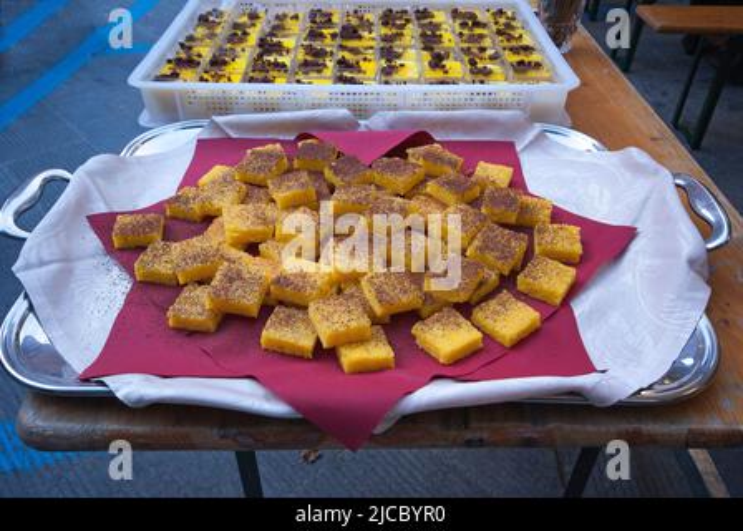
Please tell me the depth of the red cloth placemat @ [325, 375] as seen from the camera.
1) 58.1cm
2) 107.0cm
1)
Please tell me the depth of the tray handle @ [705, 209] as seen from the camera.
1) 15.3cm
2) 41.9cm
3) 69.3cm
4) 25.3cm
3)
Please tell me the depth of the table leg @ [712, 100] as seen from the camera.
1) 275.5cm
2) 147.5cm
2)
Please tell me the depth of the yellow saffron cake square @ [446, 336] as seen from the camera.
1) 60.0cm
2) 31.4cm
1)
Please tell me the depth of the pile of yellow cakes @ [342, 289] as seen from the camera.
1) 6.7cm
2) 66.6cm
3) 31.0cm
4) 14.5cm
2)
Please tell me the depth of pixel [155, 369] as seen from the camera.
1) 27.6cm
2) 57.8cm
2)
